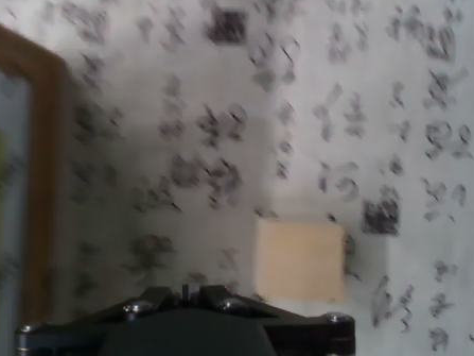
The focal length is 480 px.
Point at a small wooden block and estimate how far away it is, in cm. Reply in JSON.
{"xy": [300, 248], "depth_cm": 35.6}
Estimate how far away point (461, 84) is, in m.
0.420
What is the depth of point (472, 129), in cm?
41.8
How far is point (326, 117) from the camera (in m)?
0.417
